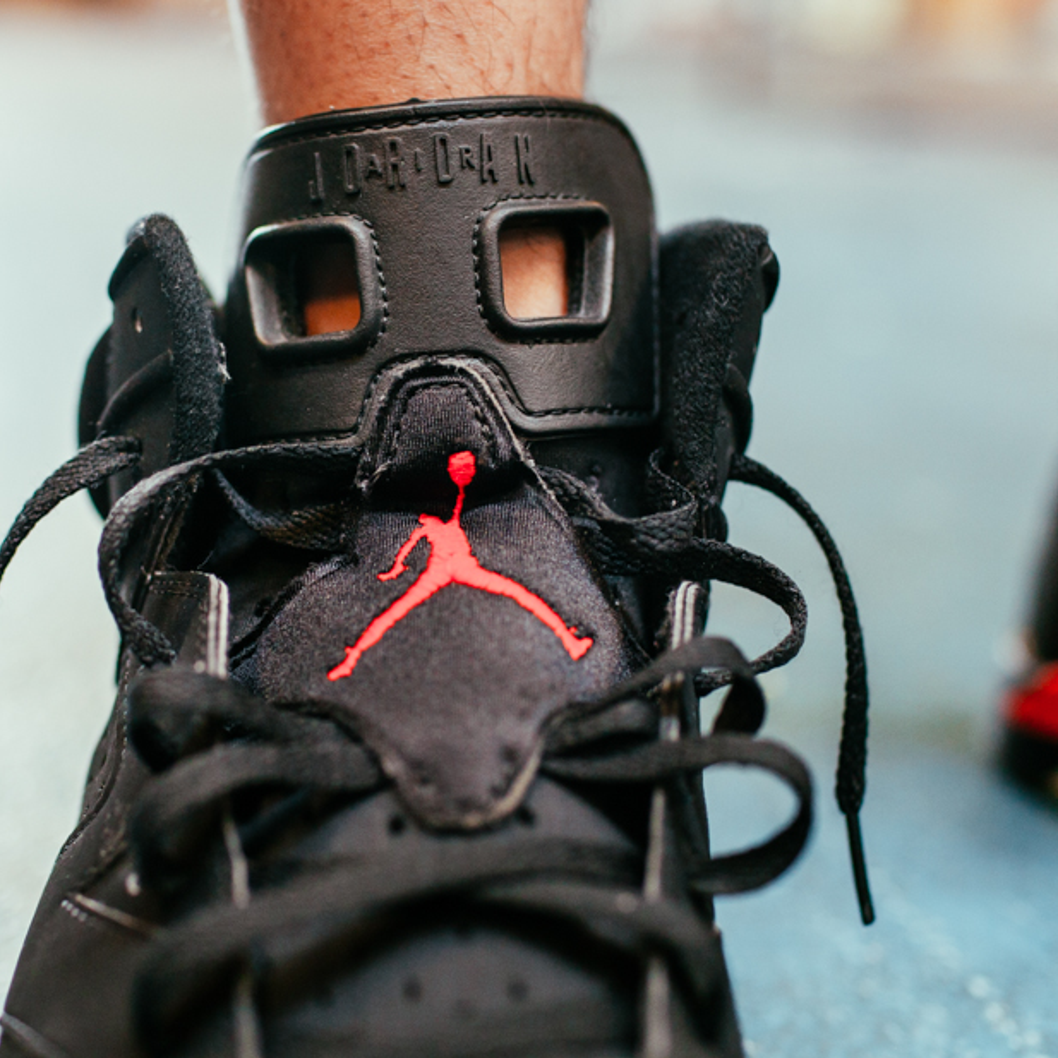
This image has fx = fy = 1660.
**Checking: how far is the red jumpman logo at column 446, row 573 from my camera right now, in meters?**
Around 0.310 m.

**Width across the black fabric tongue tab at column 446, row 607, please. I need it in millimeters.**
63 mm wide.

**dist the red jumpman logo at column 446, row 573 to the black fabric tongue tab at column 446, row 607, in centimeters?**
Approximately 1.0 cm.

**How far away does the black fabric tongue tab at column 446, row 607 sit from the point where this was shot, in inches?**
Its depth is about 11.9 in.

